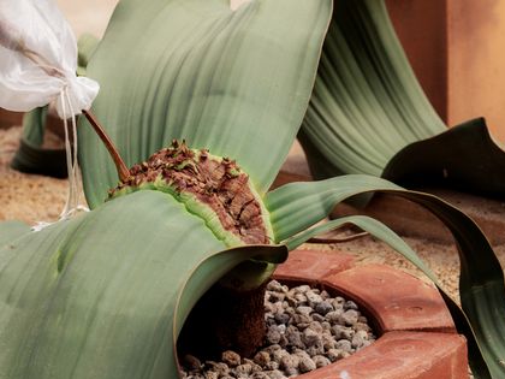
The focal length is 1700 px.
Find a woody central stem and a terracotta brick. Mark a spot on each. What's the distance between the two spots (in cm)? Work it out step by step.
Woody central stem: pixel (108, 146), depth ≈ 183.1 cm
Terracotta brick: pixel (394, 298), depth ≈ 205.4 cm
Offset in the image plane ≈ 36.3 cm
Depth offset = 205.4 − 183.1 = 22.3 cm
Straight-line distance = √(offset in the image plane² + depth offset²) = √(36.3² + 22.3²) = 42.6 cm
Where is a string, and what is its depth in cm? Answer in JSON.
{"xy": [70, 163], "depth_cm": 187.3}
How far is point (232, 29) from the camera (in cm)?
198.1
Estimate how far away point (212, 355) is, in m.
1.919
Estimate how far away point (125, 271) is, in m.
1.616
